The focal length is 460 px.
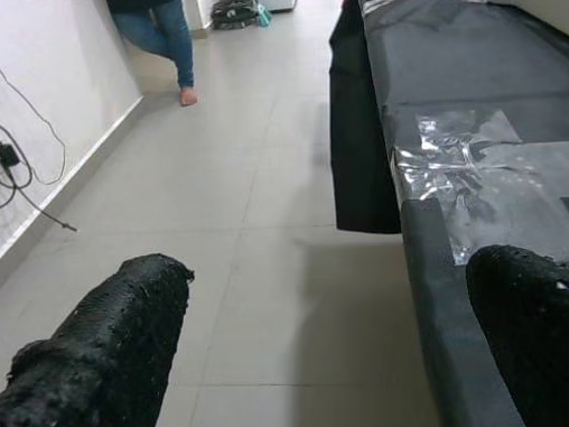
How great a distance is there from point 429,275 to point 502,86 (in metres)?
0.20

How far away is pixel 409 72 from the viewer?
353 mm

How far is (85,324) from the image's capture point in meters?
0.07

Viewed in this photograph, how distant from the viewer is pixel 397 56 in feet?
1.25

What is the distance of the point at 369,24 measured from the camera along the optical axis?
1.571ft

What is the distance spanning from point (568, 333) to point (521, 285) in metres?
0.01

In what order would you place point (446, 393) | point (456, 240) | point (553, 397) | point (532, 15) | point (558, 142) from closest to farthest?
point (553, 397), point (446, 393), point (456, 240), point (558, 142), point (532, 15)

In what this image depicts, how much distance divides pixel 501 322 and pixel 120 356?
0.07m

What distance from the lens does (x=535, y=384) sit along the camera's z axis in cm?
7.4

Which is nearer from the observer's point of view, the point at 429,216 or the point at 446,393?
the point at 446,393

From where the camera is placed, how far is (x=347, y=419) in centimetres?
78.7

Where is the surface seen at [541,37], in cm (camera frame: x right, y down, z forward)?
(22.0, -15.1, 37.9)

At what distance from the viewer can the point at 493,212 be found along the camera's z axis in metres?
0.20

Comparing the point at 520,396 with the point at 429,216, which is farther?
the point at 429,216

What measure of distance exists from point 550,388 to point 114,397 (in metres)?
0.07

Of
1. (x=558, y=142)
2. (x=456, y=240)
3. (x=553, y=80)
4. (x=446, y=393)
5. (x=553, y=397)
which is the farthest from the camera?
(x=553, y=80)

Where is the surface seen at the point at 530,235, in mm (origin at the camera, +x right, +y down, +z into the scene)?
(101, 9, 180)

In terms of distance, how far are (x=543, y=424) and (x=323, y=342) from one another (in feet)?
2.85

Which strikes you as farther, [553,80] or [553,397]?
[553,80]

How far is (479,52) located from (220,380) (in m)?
0.74

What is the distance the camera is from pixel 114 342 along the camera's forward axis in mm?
65

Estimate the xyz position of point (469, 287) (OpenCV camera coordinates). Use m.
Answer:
(0.042, 0.017, 0.100)

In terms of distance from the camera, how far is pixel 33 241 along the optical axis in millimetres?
1306
